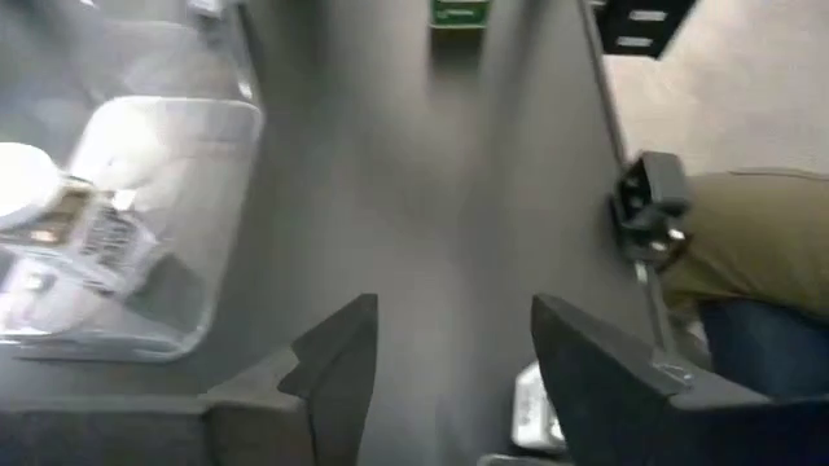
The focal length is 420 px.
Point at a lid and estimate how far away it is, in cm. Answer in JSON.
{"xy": [30, 174], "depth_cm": 20.7}
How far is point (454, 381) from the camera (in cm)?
27.2
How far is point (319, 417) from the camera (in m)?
0.06
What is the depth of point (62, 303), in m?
0.29
